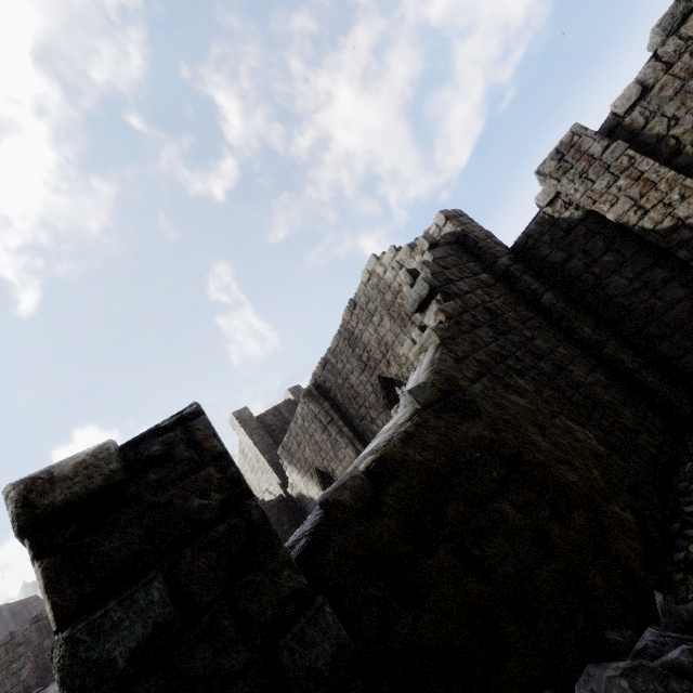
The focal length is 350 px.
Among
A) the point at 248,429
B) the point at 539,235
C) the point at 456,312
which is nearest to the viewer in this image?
the point at 456,312

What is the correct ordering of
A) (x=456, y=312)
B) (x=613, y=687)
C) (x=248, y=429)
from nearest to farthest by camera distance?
(x=613, y=687) → (x=456, y=312) → (x=248, y=429)

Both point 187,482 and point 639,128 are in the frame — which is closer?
point 187,482

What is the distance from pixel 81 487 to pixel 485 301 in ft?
25.3

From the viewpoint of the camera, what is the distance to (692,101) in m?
7.46

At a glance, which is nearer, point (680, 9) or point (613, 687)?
point (613, 687)

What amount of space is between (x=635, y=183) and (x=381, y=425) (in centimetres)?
1083

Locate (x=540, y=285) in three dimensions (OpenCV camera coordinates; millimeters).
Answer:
(5013, -1578, 8938)

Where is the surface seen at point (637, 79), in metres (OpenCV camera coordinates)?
(6.64, -6.10, 7.92)

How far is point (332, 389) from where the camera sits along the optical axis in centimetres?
1606

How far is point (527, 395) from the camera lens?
5.98 m

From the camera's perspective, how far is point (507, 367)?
6426 mm

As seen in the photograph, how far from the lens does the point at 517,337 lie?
24.1 feet

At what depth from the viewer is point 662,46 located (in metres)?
7.62

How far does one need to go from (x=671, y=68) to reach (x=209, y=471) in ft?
38.9

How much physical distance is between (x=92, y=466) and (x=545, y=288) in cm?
972

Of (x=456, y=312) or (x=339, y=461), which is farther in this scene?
(x=339, y=461)

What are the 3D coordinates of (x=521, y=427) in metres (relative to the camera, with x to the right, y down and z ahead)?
(2.70, 1.25, 5.36)

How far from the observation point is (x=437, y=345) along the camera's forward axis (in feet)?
20.4

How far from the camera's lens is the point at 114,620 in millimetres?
2068

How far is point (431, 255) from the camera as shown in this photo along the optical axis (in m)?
8.52

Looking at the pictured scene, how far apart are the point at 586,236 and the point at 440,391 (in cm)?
680

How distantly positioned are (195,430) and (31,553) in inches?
48.0
